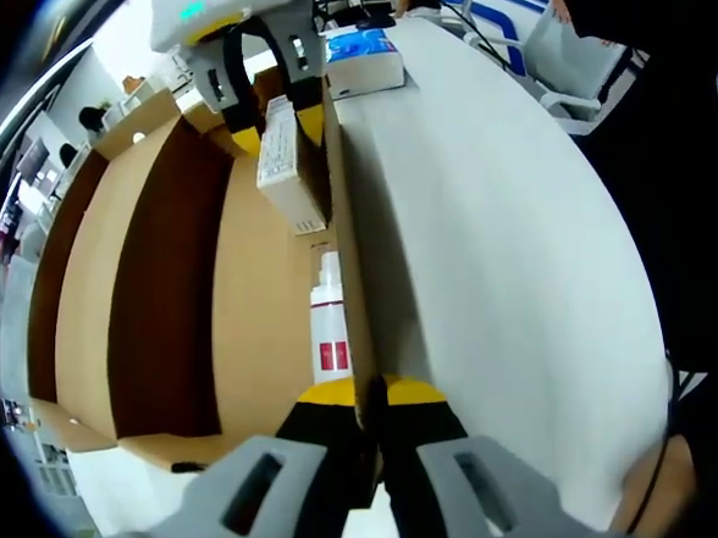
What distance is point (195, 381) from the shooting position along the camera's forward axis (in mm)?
167

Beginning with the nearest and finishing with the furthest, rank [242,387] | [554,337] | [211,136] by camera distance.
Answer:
[554,337] → [242,387] → [211,136]

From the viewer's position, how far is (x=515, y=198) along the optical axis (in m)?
0.183

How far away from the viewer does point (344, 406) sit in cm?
7.8

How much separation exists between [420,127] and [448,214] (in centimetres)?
11.1

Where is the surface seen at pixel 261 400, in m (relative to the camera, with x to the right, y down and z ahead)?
(-0.070, 0.095, 0.159)

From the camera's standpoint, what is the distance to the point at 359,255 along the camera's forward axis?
0.619ft

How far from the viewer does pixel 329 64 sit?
0.727ft

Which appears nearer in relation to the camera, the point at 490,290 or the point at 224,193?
the point at 490,290

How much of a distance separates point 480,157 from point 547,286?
13.0 cm

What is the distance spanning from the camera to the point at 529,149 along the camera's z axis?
199 mm

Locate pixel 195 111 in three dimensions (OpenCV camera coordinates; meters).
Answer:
(-0.165, -0.157, 0.184)

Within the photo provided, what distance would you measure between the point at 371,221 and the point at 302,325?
0.308 feet

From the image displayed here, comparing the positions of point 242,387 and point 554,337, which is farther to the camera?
point 242,387

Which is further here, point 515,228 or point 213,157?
point 213,157

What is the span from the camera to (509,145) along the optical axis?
0.205m

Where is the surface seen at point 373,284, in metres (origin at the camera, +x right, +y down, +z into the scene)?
(0.010, 0.011, 0.179)

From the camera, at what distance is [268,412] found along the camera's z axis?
15.5 cm

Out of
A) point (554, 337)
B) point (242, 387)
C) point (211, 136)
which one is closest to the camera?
point (554, 337)

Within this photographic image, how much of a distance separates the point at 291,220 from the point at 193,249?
10.9 centimetres

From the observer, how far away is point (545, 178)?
184mm

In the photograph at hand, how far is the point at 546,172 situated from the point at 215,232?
329 mm

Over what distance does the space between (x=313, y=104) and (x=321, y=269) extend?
116 millimetres
